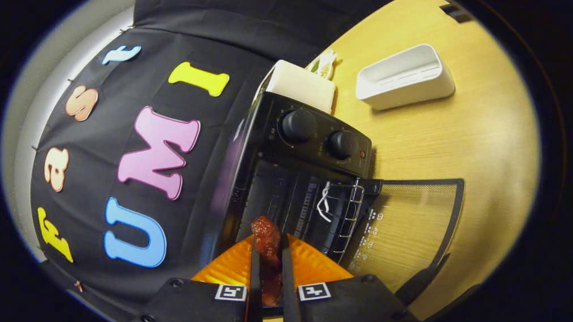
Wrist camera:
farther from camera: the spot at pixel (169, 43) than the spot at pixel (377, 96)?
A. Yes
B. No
A
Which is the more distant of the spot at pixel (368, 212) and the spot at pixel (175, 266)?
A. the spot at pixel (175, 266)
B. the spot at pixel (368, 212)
A
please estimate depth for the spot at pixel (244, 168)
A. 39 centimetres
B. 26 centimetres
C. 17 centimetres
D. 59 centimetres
C
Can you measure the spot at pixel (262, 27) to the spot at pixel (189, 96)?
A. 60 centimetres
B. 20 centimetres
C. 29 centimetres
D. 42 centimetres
A
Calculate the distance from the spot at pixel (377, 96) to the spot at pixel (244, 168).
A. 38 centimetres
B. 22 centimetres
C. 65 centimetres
B
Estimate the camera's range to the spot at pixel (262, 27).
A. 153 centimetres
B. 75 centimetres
B
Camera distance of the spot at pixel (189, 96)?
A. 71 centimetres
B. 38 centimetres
A
